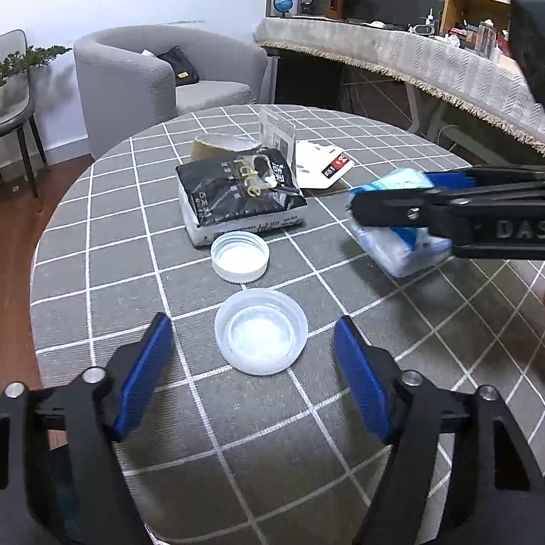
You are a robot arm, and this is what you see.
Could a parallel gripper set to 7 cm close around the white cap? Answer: yes
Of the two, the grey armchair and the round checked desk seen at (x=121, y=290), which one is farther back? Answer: The grey armchair is the farther one.
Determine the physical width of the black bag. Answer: 7.1 cm, roughly.
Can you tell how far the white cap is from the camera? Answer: About 15.3 cm.
